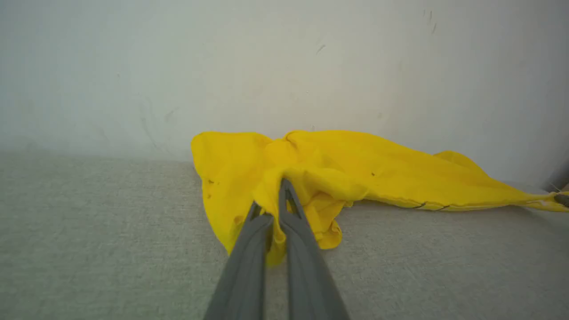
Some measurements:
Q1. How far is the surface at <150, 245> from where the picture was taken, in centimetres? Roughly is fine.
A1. 13 cm

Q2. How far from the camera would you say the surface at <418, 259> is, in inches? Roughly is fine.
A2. 6 in

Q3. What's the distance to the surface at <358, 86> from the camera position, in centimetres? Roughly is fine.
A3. 34 cm

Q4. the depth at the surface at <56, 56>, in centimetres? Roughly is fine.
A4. 25 cm

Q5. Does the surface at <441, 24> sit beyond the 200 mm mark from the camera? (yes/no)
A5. yes

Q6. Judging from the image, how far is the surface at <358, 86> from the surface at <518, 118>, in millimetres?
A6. 415 mm

